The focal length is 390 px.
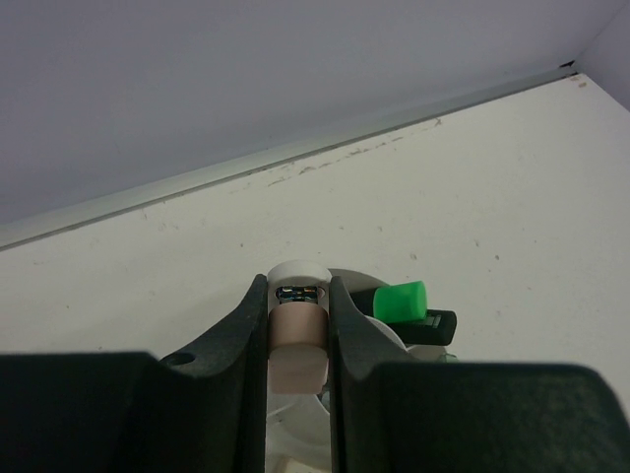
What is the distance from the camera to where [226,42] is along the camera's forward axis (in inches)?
12.33

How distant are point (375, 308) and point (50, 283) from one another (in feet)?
0.839

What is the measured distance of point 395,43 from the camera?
16.95 inches

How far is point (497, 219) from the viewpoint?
0.471m

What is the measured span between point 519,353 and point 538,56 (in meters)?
0.557

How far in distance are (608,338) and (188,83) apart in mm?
502

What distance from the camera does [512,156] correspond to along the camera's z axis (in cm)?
54.8

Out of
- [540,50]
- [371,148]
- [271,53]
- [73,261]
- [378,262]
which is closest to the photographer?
[73,261]

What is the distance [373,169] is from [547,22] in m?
0.402

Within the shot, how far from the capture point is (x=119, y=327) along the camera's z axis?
0.977 ft

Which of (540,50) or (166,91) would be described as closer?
(166,91)

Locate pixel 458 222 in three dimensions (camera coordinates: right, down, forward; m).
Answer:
(0.161, -0.020, 0.451)

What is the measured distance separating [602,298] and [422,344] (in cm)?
33.3

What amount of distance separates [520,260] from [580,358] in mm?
117

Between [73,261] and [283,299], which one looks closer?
[283,299]

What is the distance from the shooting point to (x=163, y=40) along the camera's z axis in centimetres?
28.3

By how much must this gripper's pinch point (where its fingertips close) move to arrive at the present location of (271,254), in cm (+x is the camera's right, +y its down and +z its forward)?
(-3.9, -1.0, 21.8)

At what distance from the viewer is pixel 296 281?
135mm

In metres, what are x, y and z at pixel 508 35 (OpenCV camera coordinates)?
(0.274, -0.297, 0.554)

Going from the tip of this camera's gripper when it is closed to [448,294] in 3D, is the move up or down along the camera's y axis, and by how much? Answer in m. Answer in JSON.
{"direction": "down", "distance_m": 0.032}

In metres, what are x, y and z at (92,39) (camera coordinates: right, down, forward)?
(-0.154, -0.134, 0.255)

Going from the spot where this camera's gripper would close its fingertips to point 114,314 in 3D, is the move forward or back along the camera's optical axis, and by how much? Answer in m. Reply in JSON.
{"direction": "forward", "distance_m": 0.154}

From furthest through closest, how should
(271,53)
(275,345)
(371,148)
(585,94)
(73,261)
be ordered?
(585,94)
(371,148)
(271,53)
(73,261)
(275,345)

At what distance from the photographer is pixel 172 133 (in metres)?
0.360

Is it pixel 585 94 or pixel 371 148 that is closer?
pixel 371 148

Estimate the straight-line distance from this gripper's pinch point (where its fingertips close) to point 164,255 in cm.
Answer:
23.0

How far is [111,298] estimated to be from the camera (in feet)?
1.011
